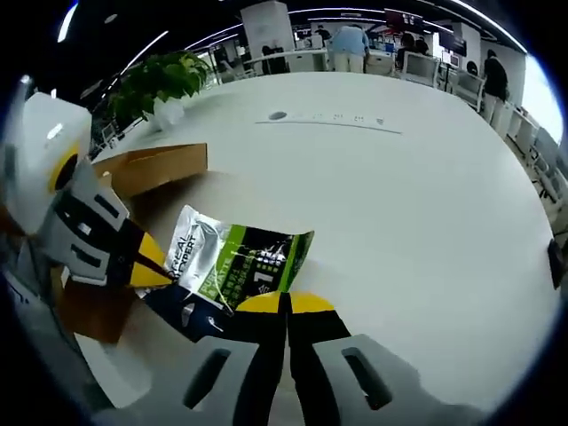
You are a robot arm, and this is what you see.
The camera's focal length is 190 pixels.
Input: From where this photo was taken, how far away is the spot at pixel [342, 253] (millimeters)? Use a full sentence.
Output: From where the picture was taken, the spot at pixel [342, 253] is about 156 mm away.
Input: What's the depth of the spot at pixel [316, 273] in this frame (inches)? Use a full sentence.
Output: The spot at pixel [316, 273] is at a depth of 5.9 in.
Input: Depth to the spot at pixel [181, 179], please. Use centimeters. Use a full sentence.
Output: Looking through the camera, the spot at pixel [181, 179] is about 27.8 cm away.
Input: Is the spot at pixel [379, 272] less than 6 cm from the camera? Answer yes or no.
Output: no
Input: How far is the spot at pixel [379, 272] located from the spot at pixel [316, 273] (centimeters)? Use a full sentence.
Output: distance from the spot at pixel [379, 272] to the spot at pixel [316, 273] is roughly 5.5 cm
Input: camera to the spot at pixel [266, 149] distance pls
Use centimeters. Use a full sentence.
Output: The distance between the lens and the spot at pixel [266, 149] is 28.1 cm.
